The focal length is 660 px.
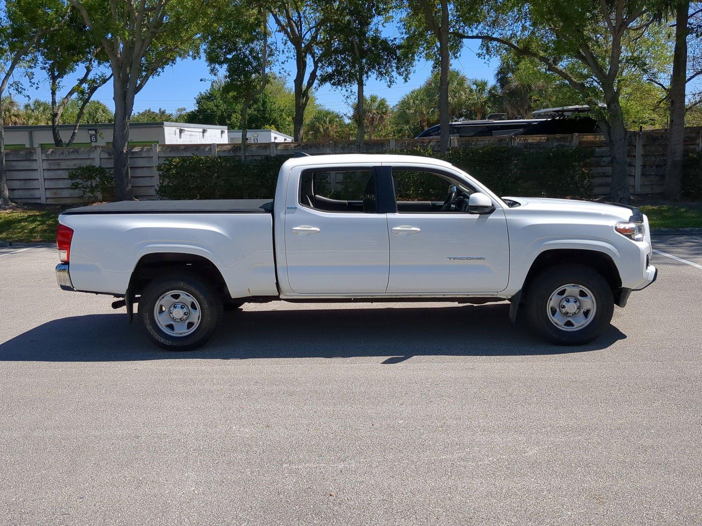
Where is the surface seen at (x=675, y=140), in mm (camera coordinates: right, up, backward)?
(8859, 3356, -18109)

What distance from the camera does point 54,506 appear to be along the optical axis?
3.71 metres

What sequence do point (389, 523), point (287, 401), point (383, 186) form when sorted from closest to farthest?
1. point (389, 523)
2. point (287, 401)
3. point (383, 186)

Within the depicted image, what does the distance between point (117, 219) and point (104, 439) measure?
2.57 meters

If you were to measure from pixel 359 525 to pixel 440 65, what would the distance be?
17954mm

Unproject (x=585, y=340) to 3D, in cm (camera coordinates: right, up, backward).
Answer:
(226, -75, -641)

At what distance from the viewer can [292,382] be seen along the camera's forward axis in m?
5.62

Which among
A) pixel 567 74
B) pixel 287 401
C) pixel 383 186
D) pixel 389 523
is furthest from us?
pixel 567 74

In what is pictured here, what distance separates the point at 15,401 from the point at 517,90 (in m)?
44.0

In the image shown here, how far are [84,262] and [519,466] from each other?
4506 millimetres

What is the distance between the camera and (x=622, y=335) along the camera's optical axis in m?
6.86

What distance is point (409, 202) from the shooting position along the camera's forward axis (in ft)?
24.7

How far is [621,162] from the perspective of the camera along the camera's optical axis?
17.5 meters

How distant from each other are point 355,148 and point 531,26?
5809 millimetres

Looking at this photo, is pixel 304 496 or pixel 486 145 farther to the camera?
pixel 486 145

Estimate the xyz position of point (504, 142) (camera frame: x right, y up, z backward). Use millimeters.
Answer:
(4367, 3433, -18859)

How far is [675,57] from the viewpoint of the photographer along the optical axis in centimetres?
1797

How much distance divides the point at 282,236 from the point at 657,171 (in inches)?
630

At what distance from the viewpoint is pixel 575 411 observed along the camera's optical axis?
4844 millimetres

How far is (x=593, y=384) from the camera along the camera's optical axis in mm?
5398

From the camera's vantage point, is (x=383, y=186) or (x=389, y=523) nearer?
(x=389, y=523)

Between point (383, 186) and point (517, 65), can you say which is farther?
point (517, 65)

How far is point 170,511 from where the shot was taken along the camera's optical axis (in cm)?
363
